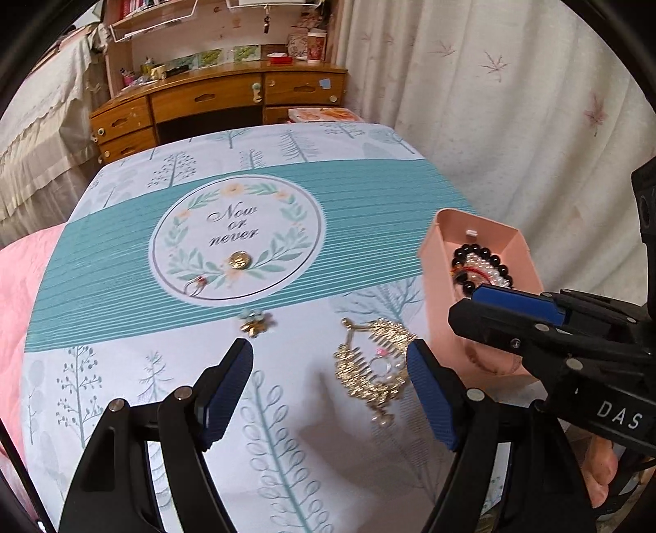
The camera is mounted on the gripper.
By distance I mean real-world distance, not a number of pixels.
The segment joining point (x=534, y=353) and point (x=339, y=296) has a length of 17 cm.
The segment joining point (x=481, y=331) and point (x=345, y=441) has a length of 12 cm.
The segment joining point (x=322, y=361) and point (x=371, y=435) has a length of 7 cm.
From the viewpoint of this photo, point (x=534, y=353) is 7 cm away.
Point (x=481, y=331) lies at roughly 10 cm from the camera.
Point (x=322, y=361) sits 18 cm from the camera.
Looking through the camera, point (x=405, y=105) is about 55 cm away.
